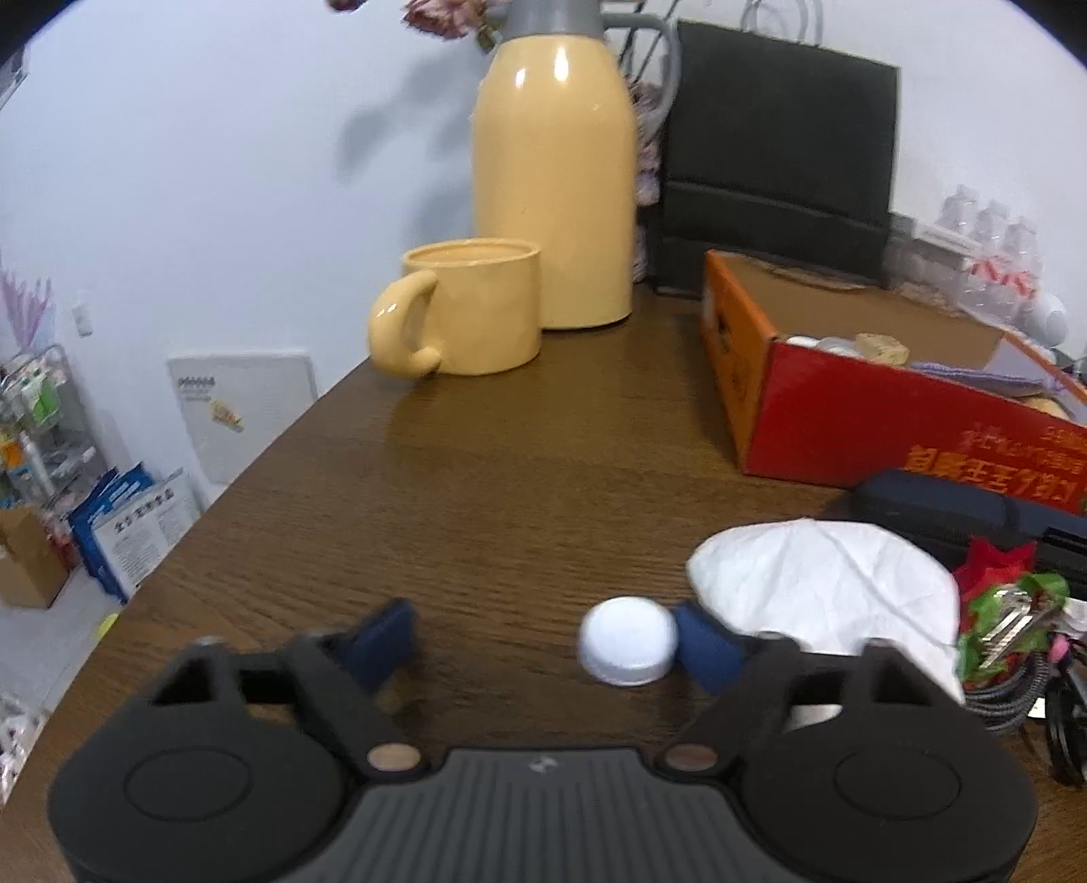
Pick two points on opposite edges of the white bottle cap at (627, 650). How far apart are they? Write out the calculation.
Real span ≈ 2.8 cm
Endpoints: (627, 596), (627, 687)
Span in pixels = 687 − 596 = 91 px
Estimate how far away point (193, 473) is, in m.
1.05
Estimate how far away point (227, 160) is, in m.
0.59
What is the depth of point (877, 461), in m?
0.21
